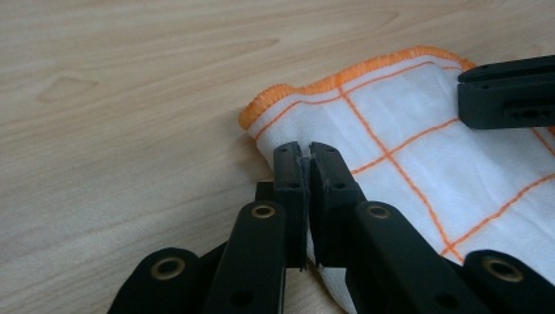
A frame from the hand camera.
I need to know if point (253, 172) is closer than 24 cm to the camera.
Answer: Yes.
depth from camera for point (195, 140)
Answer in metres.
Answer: Close to 0.120 m.
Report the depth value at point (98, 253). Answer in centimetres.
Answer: That's 9.4 cm.
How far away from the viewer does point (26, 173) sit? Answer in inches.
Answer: About 3.9 in from the camera.
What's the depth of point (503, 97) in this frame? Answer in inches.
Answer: It's roughly 4.9 in from the lens.
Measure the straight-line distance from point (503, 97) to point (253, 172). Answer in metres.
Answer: Roughly 0.115 m in a straight line.
